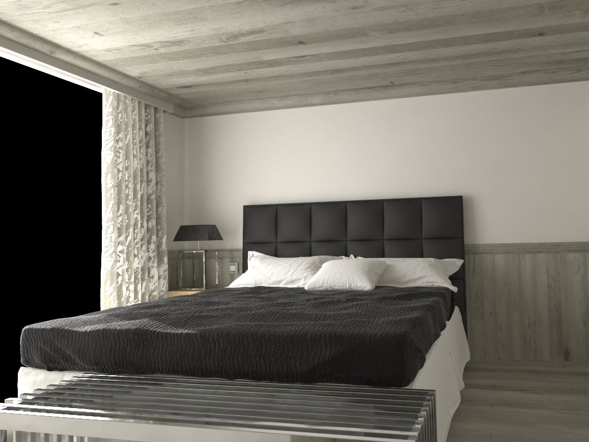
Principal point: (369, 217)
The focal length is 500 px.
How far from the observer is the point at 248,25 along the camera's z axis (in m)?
3.65

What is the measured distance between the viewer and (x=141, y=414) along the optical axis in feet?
6.44

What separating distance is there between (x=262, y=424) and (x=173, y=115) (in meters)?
4.77

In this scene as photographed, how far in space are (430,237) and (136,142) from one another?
10.1 feet

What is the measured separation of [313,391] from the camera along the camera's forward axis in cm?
222

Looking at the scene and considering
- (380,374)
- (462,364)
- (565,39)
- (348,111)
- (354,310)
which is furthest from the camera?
(348,111)

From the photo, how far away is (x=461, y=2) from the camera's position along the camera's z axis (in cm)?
338

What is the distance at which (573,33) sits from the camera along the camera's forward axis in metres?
3.95

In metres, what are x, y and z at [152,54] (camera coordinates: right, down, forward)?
(-1.80, -1.35, 4.16)

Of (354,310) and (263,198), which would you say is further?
(263,198)

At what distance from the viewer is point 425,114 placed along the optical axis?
5230mm

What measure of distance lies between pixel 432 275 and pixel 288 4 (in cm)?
248

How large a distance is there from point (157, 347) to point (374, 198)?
10.1 ft

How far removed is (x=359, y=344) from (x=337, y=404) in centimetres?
34

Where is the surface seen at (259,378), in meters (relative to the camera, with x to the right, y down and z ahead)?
(-0.54, 0.80, 2.47)

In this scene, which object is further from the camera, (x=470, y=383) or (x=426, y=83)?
(x=426, y=83)

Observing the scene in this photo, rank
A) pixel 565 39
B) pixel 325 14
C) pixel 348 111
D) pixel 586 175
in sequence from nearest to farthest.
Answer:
pixel 325 14
pixel 565 39
pixel 586 175
pixel 348 111

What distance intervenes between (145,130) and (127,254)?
1295mm

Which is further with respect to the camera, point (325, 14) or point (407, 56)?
point (407, 56)

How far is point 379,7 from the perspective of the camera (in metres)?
3.42

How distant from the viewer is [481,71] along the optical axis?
15.8ft

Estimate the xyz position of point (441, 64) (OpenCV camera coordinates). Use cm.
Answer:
(66, -139, 459)

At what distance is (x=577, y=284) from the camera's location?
481cm
